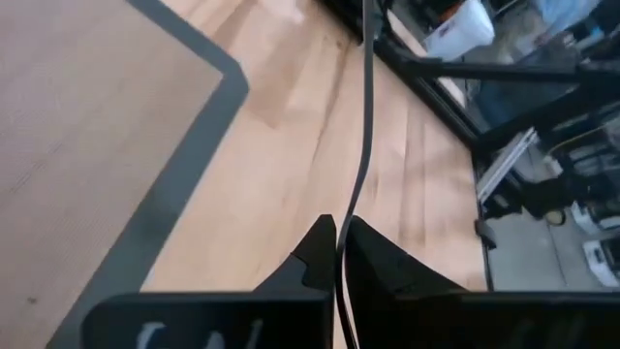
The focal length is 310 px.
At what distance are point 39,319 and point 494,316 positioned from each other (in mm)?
195

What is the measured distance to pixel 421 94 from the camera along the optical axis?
1.743 ft

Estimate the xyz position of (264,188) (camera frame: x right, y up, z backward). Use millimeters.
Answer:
(-39, -9, -260)

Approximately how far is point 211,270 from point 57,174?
104 millimetres

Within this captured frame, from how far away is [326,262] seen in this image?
0.071m

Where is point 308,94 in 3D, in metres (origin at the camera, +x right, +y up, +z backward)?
(-0.005, 0.091, -0.344)

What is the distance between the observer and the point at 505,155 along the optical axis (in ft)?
1.808

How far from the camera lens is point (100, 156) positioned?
189 millimetres

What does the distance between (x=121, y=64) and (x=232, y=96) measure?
0.281 ft

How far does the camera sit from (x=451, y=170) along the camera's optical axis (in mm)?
517

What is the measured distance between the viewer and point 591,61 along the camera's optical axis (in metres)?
0.448

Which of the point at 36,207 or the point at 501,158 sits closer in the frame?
the point at 36,207

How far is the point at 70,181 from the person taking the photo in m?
0.175

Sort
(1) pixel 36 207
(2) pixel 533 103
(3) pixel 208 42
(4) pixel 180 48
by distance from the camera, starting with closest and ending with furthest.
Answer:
1. (1) pixel 36 207
2. (4) pixel 180 48
3. (3) pixel 208 42
4. (2) pixel 533 103

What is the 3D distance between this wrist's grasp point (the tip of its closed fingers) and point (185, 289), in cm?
13.2

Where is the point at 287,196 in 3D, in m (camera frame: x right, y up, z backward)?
(-0.022, -0.016, -0.272)

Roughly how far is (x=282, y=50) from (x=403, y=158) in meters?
0.210

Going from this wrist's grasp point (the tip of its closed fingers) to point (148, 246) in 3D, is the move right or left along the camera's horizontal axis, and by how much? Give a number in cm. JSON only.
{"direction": "left", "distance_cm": 10.9}

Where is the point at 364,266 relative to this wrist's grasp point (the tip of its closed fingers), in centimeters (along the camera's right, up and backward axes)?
(0.2, -0.2, 3.5)

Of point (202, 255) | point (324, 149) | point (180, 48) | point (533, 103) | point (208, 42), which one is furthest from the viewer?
point (533, 103)

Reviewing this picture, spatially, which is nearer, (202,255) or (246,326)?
(246,326)

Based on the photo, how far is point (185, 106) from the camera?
24.0 cm

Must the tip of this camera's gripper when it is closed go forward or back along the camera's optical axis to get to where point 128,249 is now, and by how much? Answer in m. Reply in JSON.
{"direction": "forward", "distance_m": 0.071}

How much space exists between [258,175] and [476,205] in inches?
16.53

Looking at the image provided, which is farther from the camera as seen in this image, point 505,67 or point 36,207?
point 505,67

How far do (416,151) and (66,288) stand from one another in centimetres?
41.7

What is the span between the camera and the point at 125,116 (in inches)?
8.19
